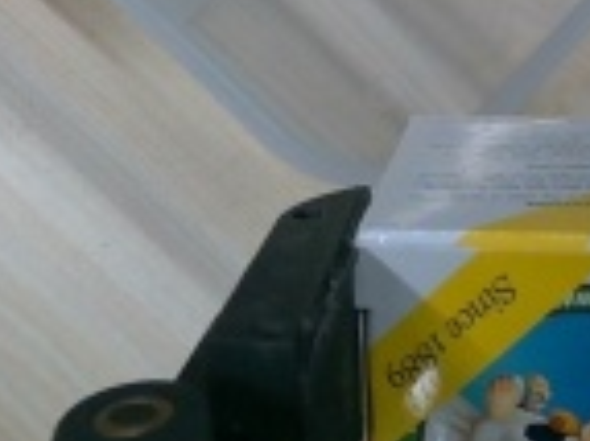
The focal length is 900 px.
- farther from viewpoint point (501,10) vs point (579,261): point (501,10)
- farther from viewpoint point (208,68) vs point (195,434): point (208,68)
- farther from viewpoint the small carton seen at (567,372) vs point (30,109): point (30,109)
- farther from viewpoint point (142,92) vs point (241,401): point (142,92)
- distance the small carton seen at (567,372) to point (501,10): 23.8 cm
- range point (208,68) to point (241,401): 14.8 cm
